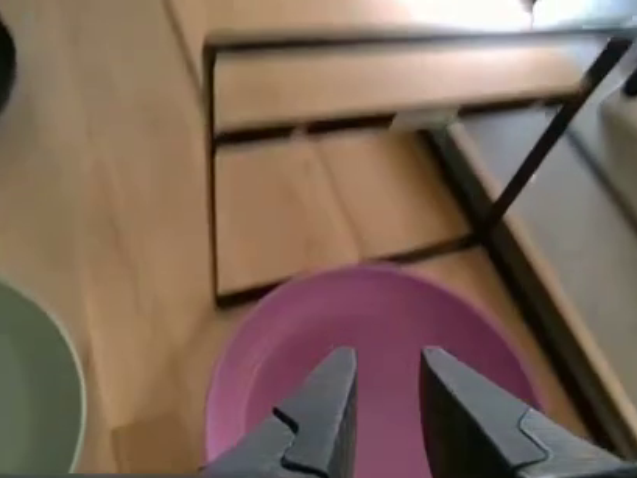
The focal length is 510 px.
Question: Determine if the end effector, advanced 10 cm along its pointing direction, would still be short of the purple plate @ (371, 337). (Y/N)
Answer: Y

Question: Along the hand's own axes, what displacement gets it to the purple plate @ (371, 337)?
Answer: 0.8 cm to the right, 9.0 cm down, 19.2 cm forward

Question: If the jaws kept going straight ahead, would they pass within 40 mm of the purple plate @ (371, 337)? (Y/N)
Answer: N

